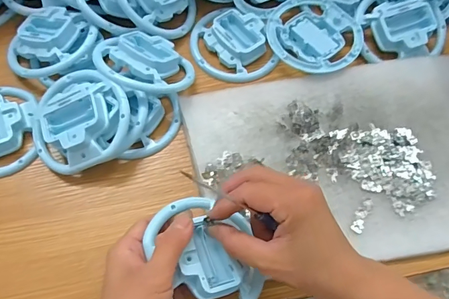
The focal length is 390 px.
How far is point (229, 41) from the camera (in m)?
0.43
